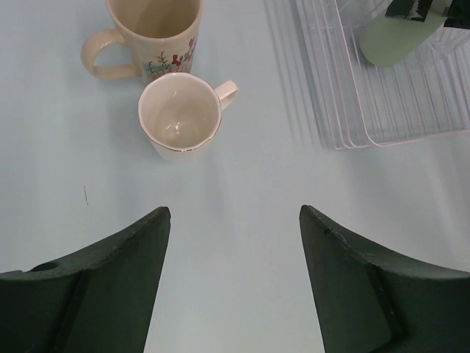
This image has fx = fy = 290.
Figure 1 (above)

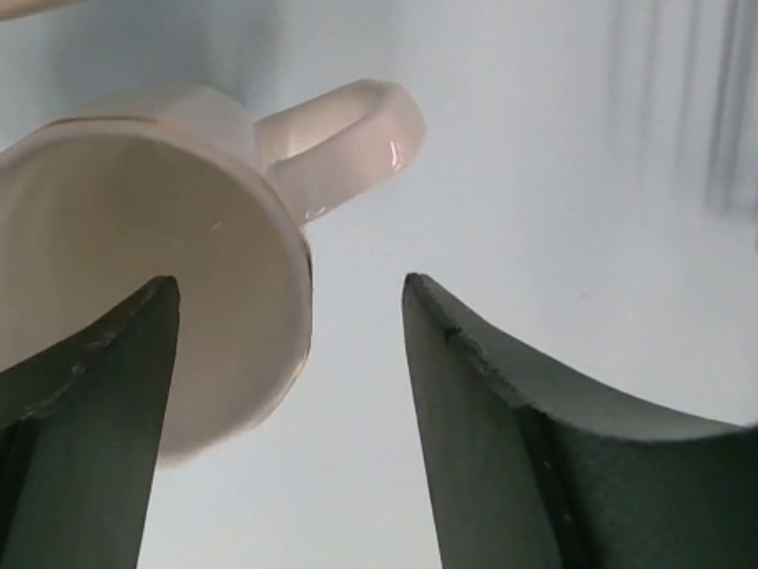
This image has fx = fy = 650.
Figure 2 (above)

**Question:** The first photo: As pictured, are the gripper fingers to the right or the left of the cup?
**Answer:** right

